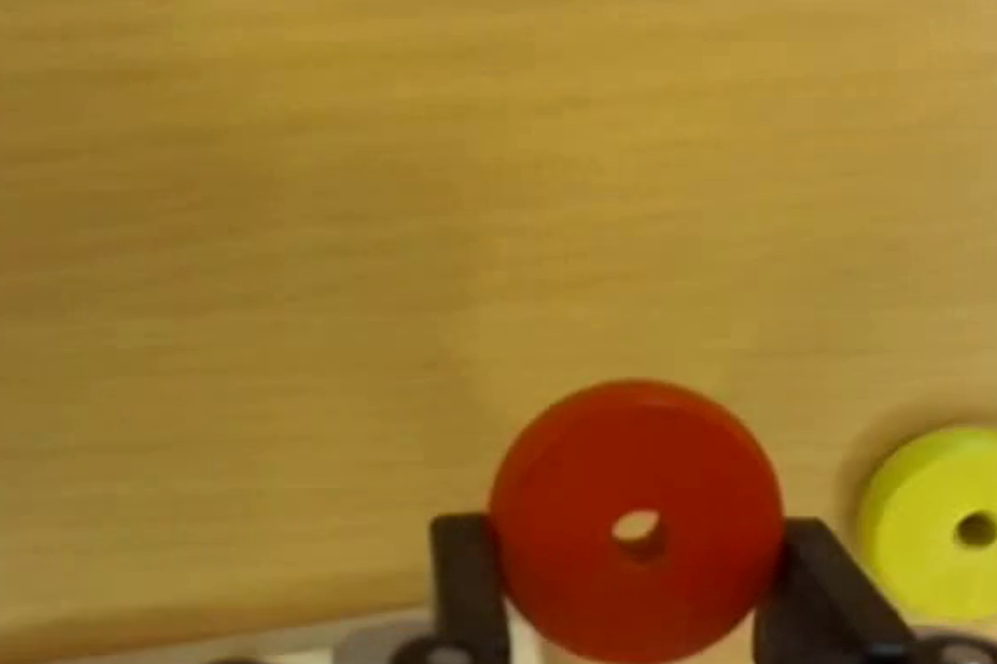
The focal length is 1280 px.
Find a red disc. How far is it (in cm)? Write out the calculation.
Pixel: (631, 499)
Opposite edges: (608, 383), (669, 661)
Span in pixels = sqrt((669 - 608)^2 + (661 - 383)^2) = 285 px
Physical span: about 3.6 cm
Depth = focal length * physical span / span in pixels = 1280 * 3.6 / 285 = 16.2 cm
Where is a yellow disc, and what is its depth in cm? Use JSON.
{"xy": [964, 502], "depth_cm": 23.0}
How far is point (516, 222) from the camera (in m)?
0.222
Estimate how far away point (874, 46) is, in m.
0.208
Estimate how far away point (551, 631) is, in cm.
15.9
